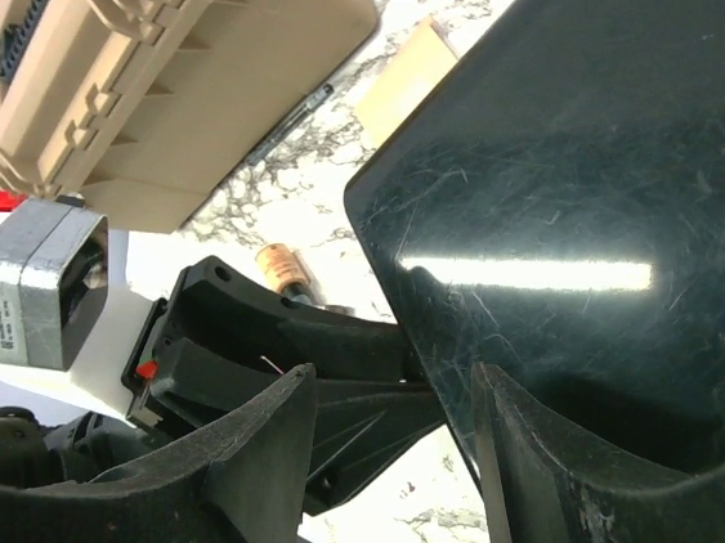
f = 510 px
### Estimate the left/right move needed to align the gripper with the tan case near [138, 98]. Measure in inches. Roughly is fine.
left by 9 inches

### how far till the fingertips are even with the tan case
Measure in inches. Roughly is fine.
around 13 inches

